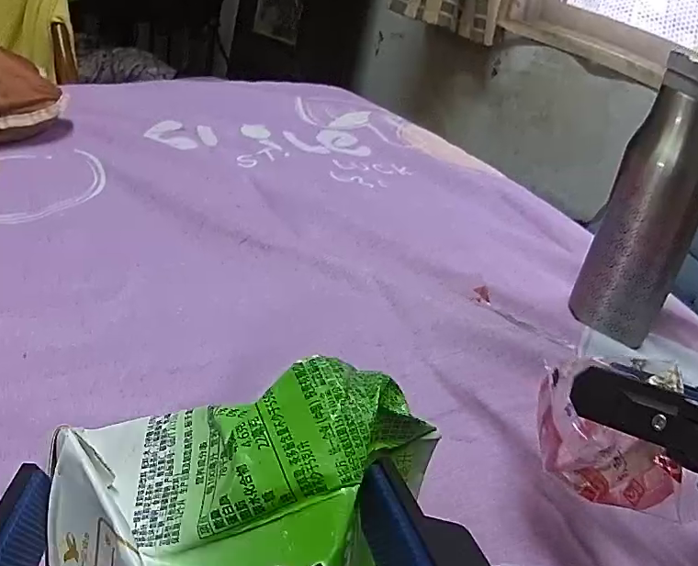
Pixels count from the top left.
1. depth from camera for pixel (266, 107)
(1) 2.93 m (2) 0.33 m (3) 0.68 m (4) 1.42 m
3
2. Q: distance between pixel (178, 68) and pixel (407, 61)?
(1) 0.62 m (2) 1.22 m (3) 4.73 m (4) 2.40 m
2
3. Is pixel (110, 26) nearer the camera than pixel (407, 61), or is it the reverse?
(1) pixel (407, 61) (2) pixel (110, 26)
1
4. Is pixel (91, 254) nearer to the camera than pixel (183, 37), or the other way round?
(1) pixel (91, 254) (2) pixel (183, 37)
1
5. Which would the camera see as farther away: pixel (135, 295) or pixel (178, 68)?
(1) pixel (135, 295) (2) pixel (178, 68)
2
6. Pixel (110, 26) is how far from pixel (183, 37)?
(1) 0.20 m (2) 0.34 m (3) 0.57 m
2
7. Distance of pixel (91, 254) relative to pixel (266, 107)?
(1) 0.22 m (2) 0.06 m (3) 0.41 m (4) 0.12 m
3
